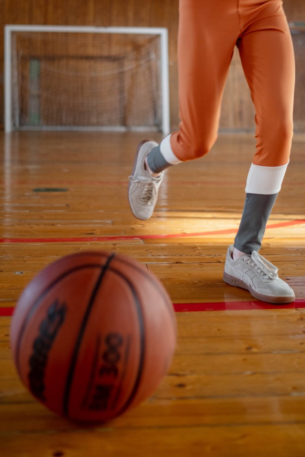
(1) Which one is deeper in the image, the grey sock at (253,222) or the white sneaker at (143,183)?
Solution: The white sneaker.
(2) Looking at this photo, what's the depth of pixel (207,29)? In m, please.
Solution: 2.10 m.
(3) Under 0.83 m from the camera, pixel (39,285)?
Solution: No.
(4) distance from camera to pixel (189,87)? In m, please.
Solution: 2.14 m.
(5) Could you estimate how far pixel (259,190) is from the camera? In m, please.
Solution: 2.18 m.
(6) Now find how far the grey sock at (253,222) is from pixel (259,190). In m, please.
Solution: 0.09 m.
